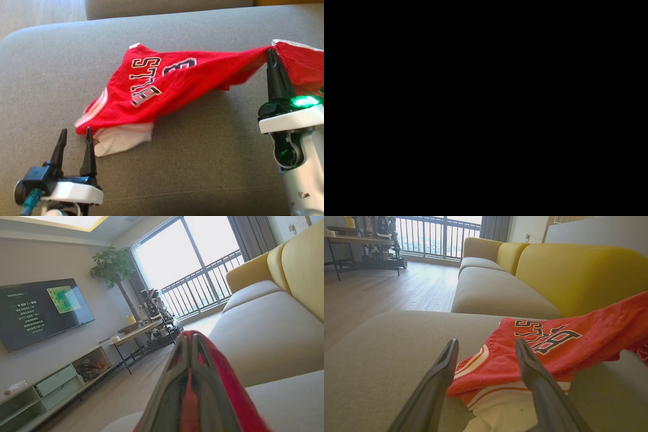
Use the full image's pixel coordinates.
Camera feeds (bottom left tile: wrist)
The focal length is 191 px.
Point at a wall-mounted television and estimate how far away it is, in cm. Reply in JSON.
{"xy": [34, 310], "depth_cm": 232.6}
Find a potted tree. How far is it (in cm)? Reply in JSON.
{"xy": [112, 266], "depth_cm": 353.7}
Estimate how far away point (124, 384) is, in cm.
224.8
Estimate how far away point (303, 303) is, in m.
1.082
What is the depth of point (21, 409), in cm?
176.0
